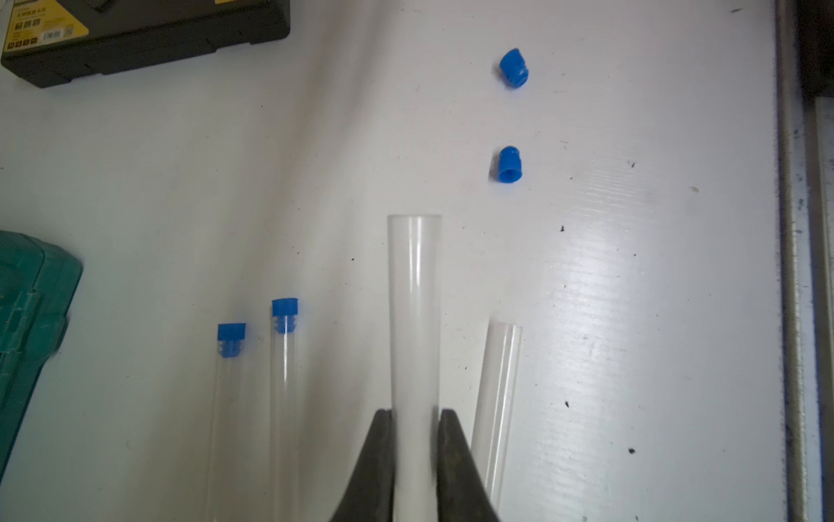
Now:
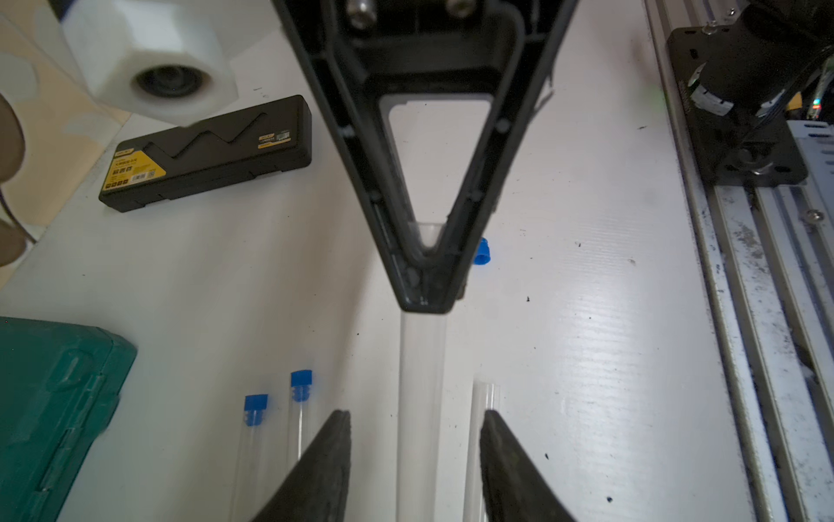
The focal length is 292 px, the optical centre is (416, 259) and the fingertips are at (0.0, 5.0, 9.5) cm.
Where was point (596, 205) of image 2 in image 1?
[661, 114]
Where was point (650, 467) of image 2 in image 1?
[680, 421]
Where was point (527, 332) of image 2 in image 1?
[557, 267]
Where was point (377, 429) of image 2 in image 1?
[371, 364]
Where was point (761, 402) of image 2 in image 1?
[819, 359]
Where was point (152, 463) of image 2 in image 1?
[115, 392]
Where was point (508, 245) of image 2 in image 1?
[544, 160]
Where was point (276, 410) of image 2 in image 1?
[256, 340]
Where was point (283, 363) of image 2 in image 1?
[263, 288]
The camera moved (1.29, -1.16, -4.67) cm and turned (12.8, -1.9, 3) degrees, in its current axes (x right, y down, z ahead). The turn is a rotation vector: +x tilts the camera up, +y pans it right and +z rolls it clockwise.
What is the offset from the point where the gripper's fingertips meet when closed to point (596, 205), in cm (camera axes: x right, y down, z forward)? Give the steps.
Match in image 1: (661, 114)
Lens distortion: small
Corrected for the turn = (661, 114) rotated by (-12.8, 1.9, -3) degrees = (650, 174)
Disparity in x = 650 − 596 = 54 px
Pixels from centre = 650 − 416 = 234 px
Depth = (focal length × move right − pixels from centre × move ahead) ÷ disparity = (292 × 1.29 − 234 × (-4.67)) ÷ 54 = (376.68 − (-1092.78)) ÷ 54 = 1469.46 ÷ 54 = 27.2 cm
Right of the camera ≈ 16.8 cm
Down from the camera ≈ -4.8 cm
Offset = (right, down, depth) − fingertips = (16.8, -4.8, 27.2) − (0.0, 5.0, 9.5) = (16.8, -9.8, 17.7) cm
Would closing now pinch that exact spot? no
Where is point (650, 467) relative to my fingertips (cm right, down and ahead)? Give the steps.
Match in image 1: (680, 421)
Lens distortion: small
Corrected for the turn = (680, 421) rotated by (-12.8, 1.9, -3) degrees = (758, 510)
Disparity in x = 758 − 650 = 108 px
Pixels from centre = 758 − 416 = 342 px
Depth = (focal length × move right − pixels from centre × move ahead) ÷ disparity = (292 × 1.29 − 342 × (-4.67)) ÷ 108 = (376.68 − (-1597.14)) ÷ 108 = 1973.82 ÷ 108 = 18.3 cm
Right of the camera ≈ 14.7 cm
Down from the camera ≈ 12.2 cm
Offset = (right, down, depth) − fingertips = (14.7, 12.2, 18.3) − (0.0, 5.0, 9.5) = (14.7, 7.2, 8.8) cm
Would closing now pinch that exact spot? no
